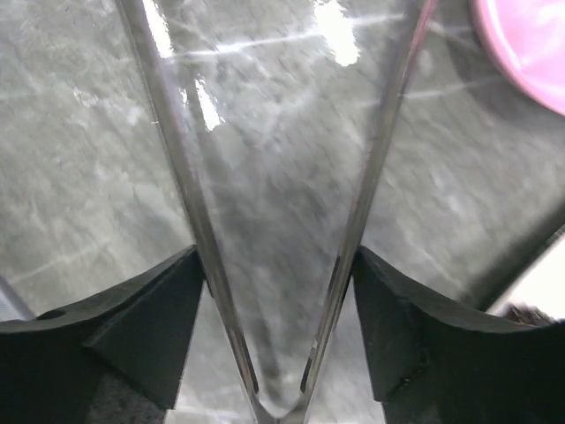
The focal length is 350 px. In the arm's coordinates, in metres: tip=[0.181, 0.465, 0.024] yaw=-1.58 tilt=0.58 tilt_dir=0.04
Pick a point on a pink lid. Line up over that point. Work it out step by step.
Pink lid: pixel (523, 31)
Going straight down, the gripper lands at: (278, 243)
Error right in the image ≈ 0.088 m
Error up in the image ≈ 0.087 m
Image right, in the arm's axes = (cos(yaw), sin(yaw)) = (cos(-1.58), sin(-1.58)) = (-0.009, -1.000)
Image up, in the arm's axes = (-sin(yaw), cos(yaw)) = (1.000, -0.009)
Move = error right × image right + error up × image up = 0.088 × (-0.009, -1.000) + 0.087 × (1.000, -0.009) = (0.086, -0.089) m
Target = tip + move = (0.181, 0.465) + (0.086, -0.089) = (0.267, 0.376) m
Distance to move = √(0.086² + (-0.089)²) = 0.124 m
Already lined up (within 0.02 m)? 0.124 ≥ 0.02, so no
